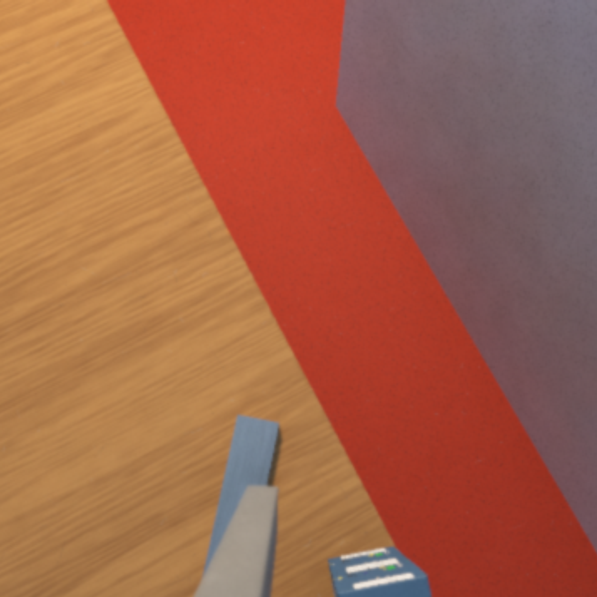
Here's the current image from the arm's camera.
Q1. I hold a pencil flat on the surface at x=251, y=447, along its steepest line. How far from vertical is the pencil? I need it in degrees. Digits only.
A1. 90

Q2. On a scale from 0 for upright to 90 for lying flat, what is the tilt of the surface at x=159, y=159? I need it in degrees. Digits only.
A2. 90

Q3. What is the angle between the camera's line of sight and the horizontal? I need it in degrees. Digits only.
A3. 76

